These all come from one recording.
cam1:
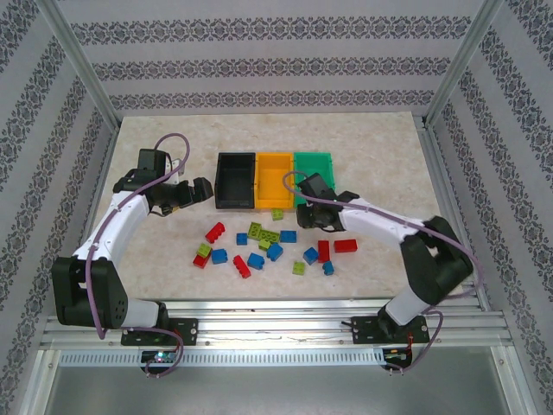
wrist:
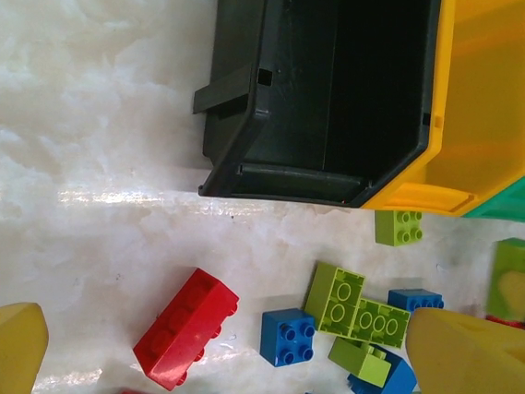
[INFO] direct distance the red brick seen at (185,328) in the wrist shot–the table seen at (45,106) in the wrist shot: 14.3cm
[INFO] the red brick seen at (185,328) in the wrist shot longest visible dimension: 6.3cm
